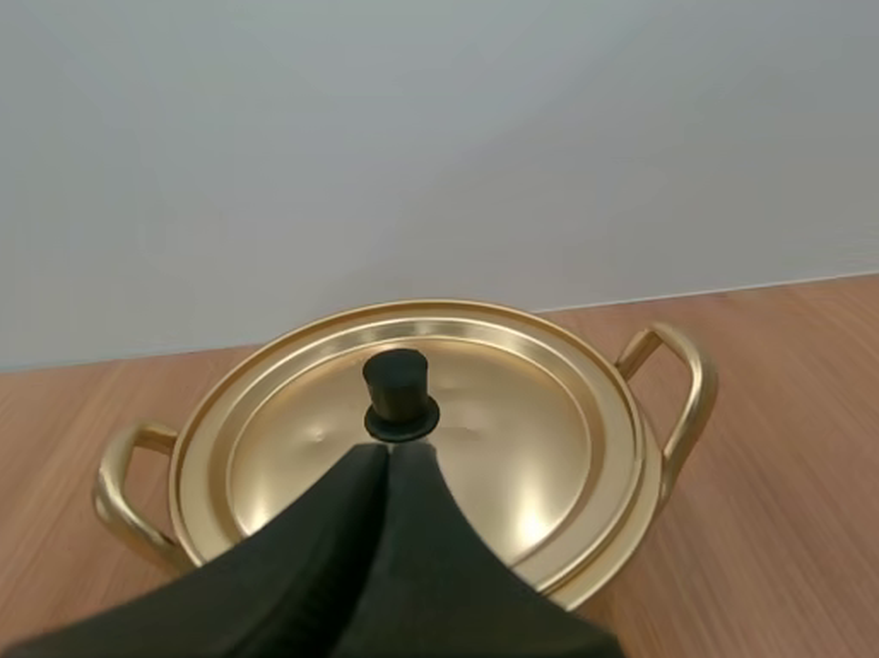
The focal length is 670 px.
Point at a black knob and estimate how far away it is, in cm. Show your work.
Position in the image: (399, 390)
Endpoints: (370, 397), (430, 395)
Span in pixels = √((430 − 370)² + (397 − 395)²) = 60 px
Real span ≈ 2.1 cm
Distance = focal length × real span / span in pixels = 670 × 2.1 / 60 = 23.4 cm
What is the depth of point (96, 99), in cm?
35.9
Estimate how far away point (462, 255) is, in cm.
42.4
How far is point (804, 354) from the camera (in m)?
0.382
